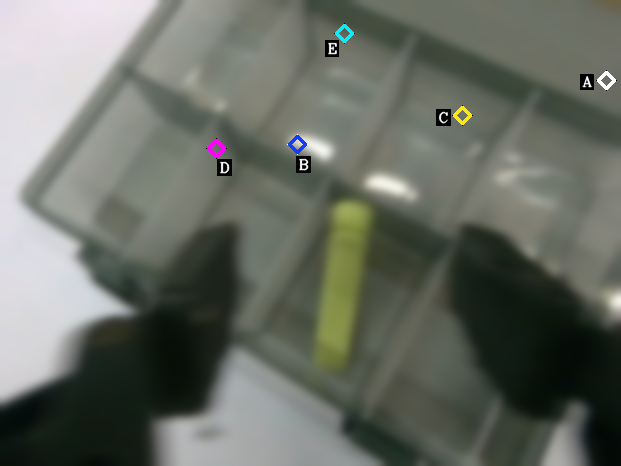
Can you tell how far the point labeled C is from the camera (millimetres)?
188 mm

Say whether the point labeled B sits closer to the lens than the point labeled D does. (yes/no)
no

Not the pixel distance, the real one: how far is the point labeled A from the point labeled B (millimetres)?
141 mm

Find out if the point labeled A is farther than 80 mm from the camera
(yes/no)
yes

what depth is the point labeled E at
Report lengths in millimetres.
182 mm

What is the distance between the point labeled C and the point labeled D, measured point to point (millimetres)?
109 mm

